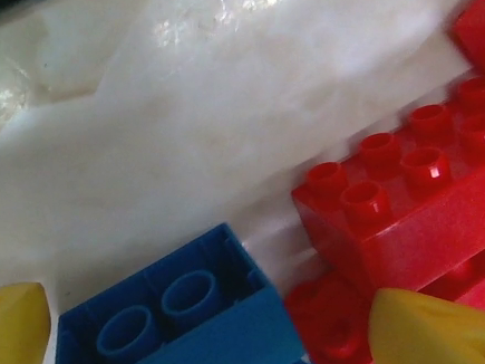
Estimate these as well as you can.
From the end effector fingertips to the blue lego located at (x=194, y=331) it is 0.011 m.
